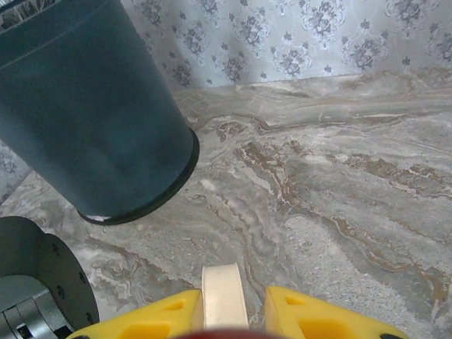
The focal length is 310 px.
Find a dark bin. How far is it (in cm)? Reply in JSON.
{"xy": [76, 97], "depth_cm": 32.0}
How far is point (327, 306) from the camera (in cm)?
7.6
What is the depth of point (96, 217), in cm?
44.9
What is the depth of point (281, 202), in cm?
38.3
